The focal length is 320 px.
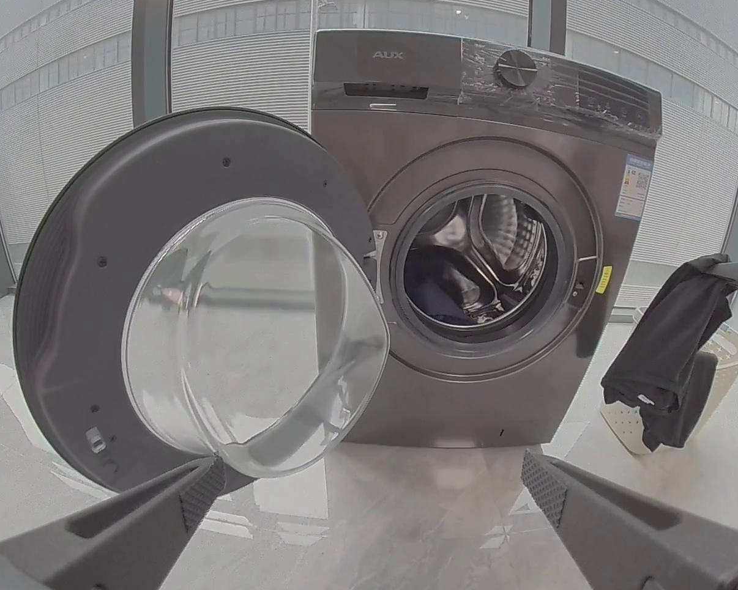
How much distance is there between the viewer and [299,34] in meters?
0.947

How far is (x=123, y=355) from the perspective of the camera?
21.6 cm

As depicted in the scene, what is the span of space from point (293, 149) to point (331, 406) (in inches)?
12.23

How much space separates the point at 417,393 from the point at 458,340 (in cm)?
14.3

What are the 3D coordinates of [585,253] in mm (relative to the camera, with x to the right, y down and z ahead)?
(388, -76, 505)

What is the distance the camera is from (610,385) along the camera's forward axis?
1.500ft

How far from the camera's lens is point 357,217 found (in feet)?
1.386

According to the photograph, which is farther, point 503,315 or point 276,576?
point 503,315

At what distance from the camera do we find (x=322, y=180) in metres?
0.349

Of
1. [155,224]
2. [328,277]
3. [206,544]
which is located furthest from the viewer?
[206,544]

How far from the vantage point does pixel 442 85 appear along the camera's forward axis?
395 millimetres

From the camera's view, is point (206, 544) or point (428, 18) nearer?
point (206, 544)

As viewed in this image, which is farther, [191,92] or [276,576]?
[191,92]

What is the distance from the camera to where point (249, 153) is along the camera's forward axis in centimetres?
26.3

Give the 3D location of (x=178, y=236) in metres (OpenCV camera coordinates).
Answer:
(-0.154, -0.048, 0.233)

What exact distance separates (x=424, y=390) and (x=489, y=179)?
16.75 inches

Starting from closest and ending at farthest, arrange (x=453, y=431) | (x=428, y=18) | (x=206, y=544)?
1. (x=206, y=544)
2. (x=453, y=431)
3. (x=428, y=18)

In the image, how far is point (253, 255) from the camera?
295 mm

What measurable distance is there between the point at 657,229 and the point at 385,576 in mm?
1814

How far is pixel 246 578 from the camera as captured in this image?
43.0cm

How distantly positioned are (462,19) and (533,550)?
154.8 centimetres

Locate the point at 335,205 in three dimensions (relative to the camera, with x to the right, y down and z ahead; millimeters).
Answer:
(-41, -109, 379)

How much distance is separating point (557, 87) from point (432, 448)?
0.783 metres
